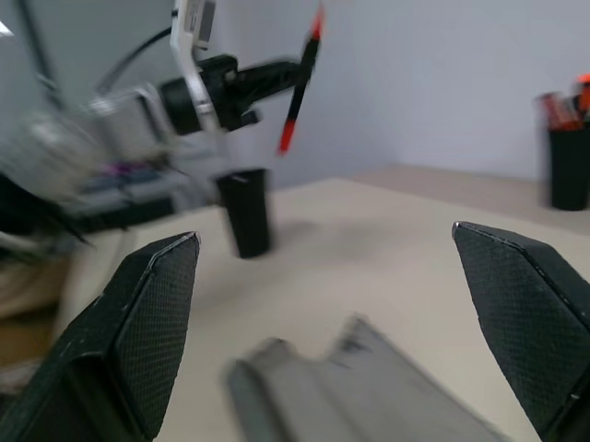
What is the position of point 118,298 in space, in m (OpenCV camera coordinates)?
(-0.030, 0.014, 0.064)

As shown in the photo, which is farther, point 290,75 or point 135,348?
point 290,75

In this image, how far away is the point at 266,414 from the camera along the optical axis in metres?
0.221

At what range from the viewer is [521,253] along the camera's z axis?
73 mm

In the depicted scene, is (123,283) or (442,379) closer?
(123,283)

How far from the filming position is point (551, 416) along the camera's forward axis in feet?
0.210

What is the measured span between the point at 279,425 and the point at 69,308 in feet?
1.152

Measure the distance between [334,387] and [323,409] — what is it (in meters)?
0.026

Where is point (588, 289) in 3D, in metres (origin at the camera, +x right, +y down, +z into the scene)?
(0.053, 0.012, 0.063)

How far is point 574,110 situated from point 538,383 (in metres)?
0.584

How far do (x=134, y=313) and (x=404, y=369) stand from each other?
0.243 metres

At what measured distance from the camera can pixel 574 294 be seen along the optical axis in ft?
0.205

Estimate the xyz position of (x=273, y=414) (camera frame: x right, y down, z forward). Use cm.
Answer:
(-1.0, 12.4, 23.0)

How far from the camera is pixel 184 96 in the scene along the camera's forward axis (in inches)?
12.93

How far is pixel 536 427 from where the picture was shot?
0.223 feet

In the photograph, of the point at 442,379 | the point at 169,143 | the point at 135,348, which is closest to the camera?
the point at 135,348

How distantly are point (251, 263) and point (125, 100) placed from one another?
265 millimetres

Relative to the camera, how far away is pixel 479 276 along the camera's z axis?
88 millimetres

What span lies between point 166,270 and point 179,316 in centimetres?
1.2

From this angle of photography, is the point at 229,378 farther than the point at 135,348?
Yes

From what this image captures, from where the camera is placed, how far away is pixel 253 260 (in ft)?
1.695

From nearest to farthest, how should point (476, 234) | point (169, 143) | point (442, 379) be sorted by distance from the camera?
point (476, 234), point (442, 379), point (169, 143)

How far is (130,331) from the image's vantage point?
0.061 meters
